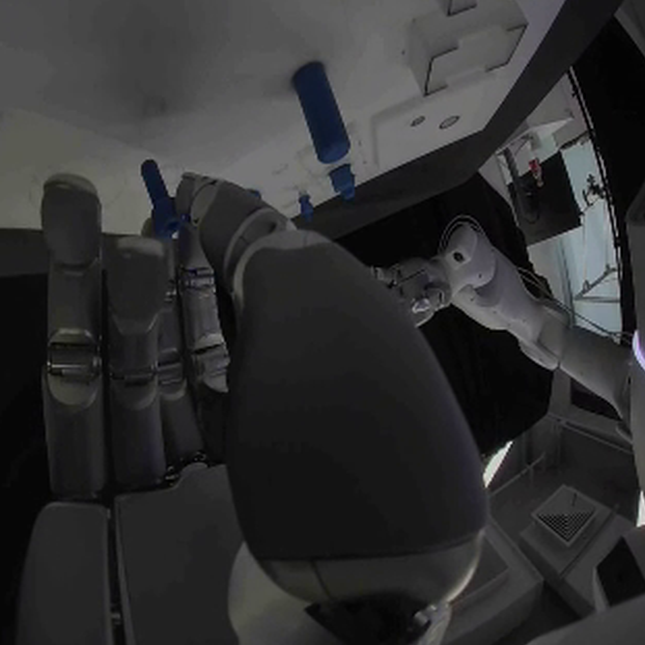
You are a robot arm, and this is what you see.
Could you estimate how far the spot at 208,71 is from the camera?
[1] 132 mm
[2] 84 mm
[3] 330 mm
[4] 209 mm
Answer:
2
What depth would a depth sensor at the camera report for the thicker blue pin at 322,108?
[1] 107 mm
[2] 211 mm
[3] 54 mm
[4] 415 mm
Answer:
1
How much distance separates the camera from the spot at 432,42?
[1] 63 mm
[2] 115 mm
[3] 34 mm
Answer:
2
I'd like the distance from the camera to the spot at 440,160.
[1] 178 mm
[2] 268 mm
[3] 405 mm
[4] 118 mm
Answer:
3
Which is nearest the camera out of the spot at 158,23 and the spot at 129,164?
[1] the spot at 158,23
[2] the spot at 129,164
Answer:
1
Could you estimate how far the spot at 220,42 is from the camera?
[1] 41 mm
[2] 74 mm
Answer:
2
Find the depth of the spot at 94,75.
[1] 32 mm
[2] 55 mm
[3] 163 mm
[4] 95 mm
Answer:
2
